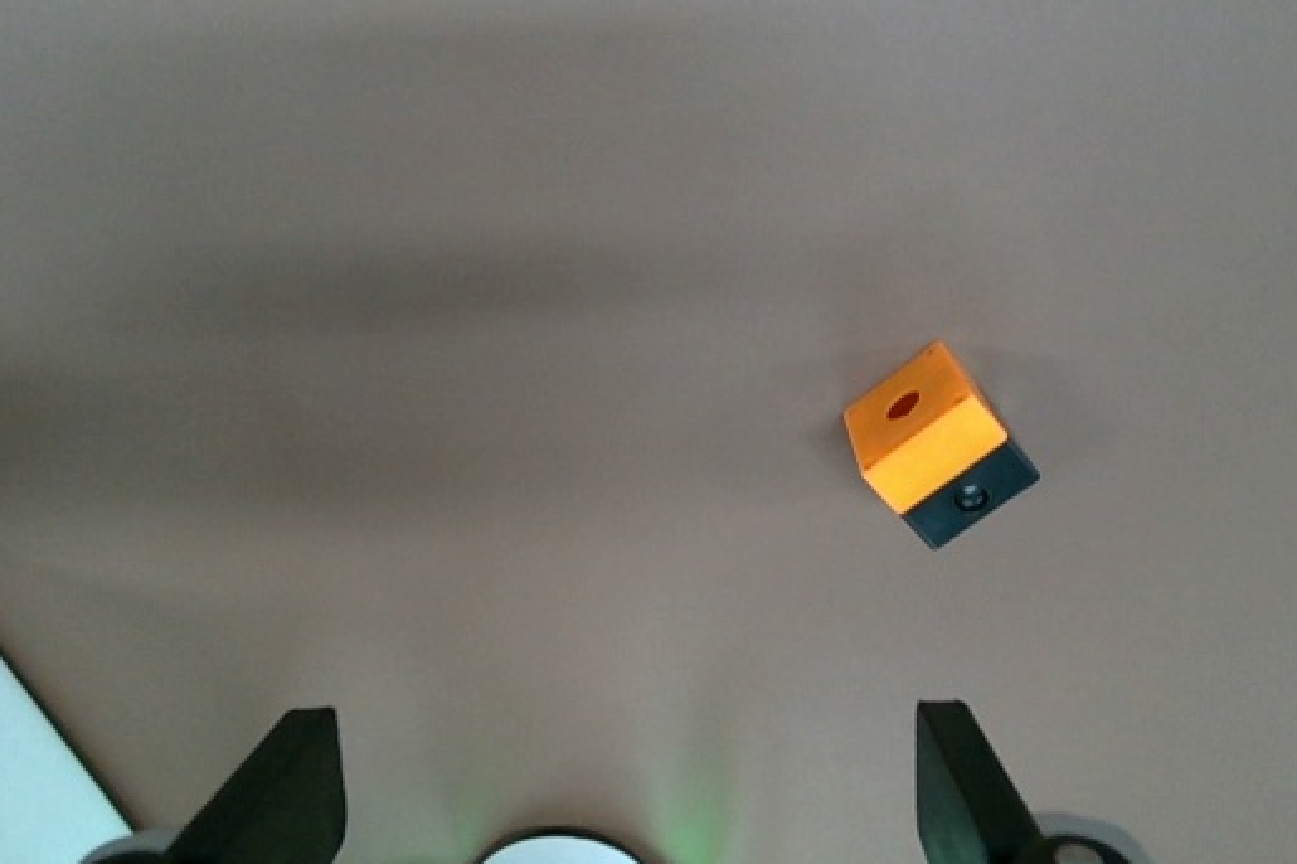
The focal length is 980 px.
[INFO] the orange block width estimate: 73 mm
